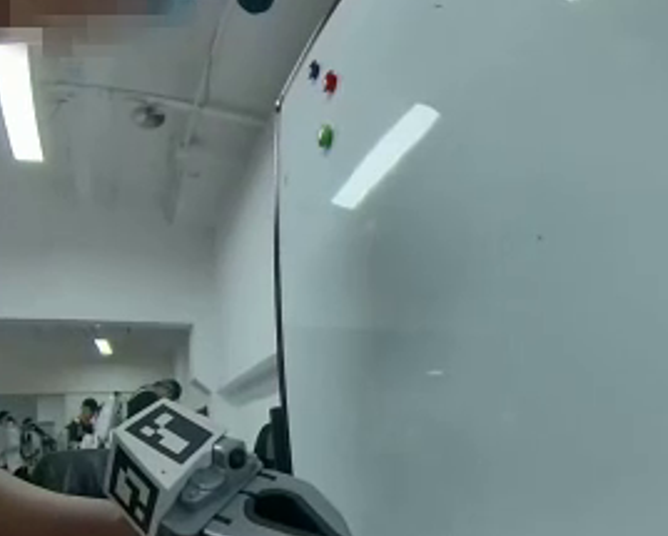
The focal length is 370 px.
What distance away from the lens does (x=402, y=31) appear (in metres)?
0.361

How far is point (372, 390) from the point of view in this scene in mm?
323

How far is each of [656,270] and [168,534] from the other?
327mm

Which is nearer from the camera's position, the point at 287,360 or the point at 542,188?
the point at 542,188

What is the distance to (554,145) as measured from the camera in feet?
0.613

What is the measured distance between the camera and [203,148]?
272.1 centimetres

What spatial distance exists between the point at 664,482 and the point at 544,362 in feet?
0.275

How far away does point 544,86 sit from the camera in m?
0.198

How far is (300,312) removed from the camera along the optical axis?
511 mm

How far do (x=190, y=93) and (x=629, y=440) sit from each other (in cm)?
257.9

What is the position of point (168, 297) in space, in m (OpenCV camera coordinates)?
(-1.463, 0.217, 3.335)

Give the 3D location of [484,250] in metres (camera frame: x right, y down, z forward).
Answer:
(0.091, -0.014, 0.223)

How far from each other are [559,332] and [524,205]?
0.251 ft

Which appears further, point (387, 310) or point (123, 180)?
point (123, 180)

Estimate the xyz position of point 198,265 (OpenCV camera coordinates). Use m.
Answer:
(-1.250, -0.050, 3.559)

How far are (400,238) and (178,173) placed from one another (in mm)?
3012

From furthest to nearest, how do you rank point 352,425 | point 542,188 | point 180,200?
point 180,200, point 352,425, point 542,188

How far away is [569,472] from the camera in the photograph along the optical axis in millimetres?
141

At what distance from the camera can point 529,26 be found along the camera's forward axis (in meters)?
0.214

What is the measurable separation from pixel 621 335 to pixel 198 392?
155.99 inches

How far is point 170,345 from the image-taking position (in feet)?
13.654

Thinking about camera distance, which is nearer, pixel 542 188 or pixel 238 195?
pixel 542 188

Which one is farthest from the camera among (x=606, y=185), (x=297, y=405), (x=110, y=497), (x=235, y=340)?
(x=235, y=340)
